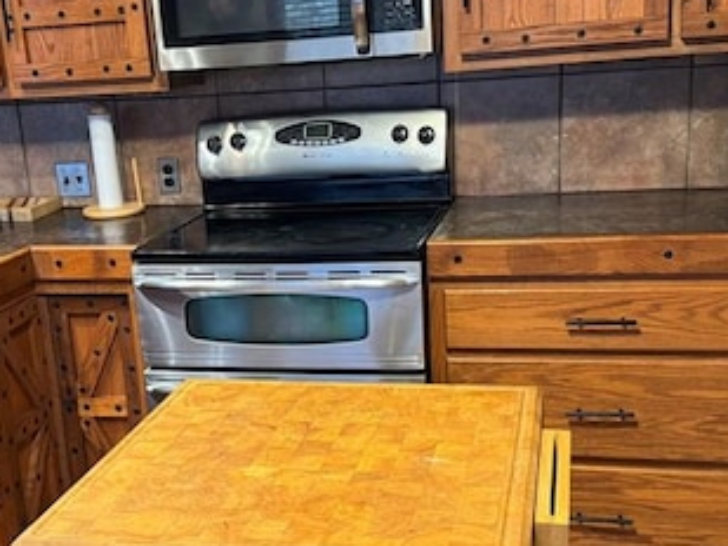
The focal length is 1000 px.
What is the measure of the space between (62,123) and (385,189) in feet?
3.42

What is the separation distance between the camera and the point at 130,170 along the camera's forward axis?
308cm

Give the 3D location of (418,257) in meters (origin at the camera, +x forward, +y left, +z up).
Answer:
(2.35, -0.12, 0.03)

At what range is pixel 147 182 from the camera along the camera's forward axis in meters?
3.08

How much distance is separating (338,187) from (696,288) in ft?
3.40

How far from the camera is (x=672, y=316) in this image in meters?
2.32

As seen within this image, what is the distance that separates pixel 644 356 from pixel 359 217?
0.84 meters

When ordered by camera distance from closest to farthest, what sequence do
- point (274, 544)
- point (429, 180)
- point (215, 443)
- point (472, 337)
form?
1. point (274, 544)
2. point (215, 443)
3. point (472, 337)
4. point (429, 180)

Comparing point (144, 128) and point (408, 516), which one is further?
point (144, 128)

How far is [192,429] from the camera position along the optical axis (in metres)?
1.38

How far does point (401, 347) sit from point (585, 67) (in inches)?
37.9

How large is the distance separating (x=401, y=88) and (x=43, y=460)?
1.44m

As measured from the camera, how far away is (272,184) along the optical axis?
2907 millimetres

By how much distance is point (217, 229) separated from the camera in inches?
107

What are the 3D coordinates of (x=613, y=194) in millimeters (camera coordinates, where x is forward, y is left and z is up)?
(2808, -674, 210)

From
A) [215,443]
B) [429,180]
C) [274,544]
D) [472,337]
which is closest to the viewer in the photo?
[274,544]

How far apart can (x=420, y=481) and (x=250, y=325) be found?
1.34m

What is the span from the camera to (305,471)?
1224 mm

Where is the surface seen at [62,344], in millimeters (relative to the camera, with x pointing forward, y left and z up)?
(2636, 814, -193)

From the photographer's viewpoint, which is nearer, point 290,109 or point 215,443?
point 215,443

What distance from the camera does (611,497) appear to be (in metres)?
2.45

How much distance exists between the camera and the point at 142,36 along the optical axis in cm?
265

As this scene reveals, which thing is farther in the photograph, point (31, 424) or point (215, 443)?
point (31, 424)
